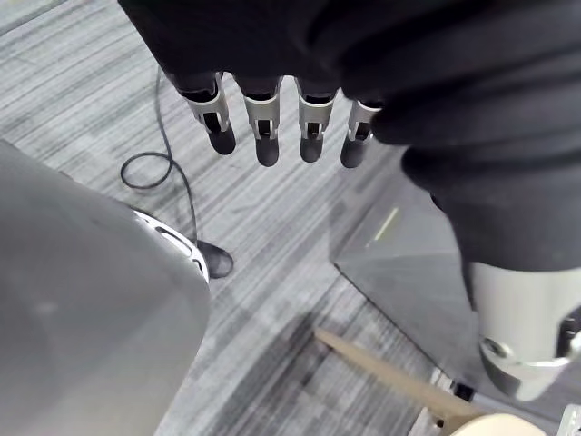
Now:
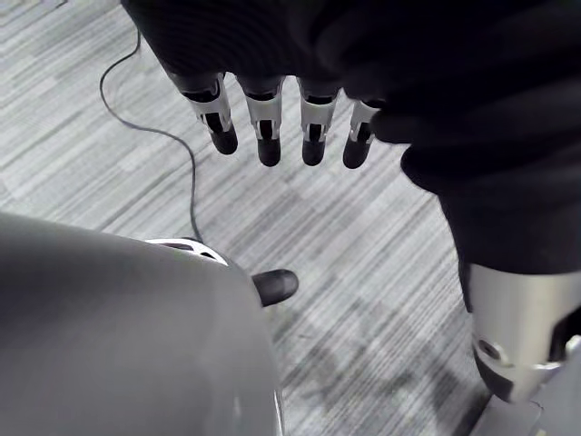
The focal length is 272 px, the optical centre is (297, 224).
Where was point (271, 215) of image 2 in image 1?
hidden
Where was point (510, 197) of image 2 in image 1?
on the gripper
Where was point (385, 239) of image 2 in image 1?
hidden
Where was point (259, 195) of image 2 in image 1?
hidden
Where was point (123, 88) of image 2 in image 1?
out of view
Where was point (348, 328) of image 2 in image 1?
hidden
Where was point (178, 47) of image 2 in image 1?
on the gripper
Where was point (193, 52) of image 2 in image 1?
on the gripper
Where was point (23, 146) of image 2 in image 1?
out of view
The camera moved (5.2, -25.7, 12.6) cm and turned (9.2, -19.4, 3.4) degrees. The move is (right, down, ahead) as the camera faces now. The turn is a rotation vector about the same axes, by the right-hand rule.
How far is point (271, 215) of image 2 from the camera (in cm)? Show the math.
In image 1: hidden, so can't triangulate
Depth by eye ≈ 61.0 cm
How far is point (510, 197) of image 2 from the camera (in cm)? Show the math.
In image 1: it moves with the camera, so can't triangulate
Depth by eye ≈ 4.7 cm
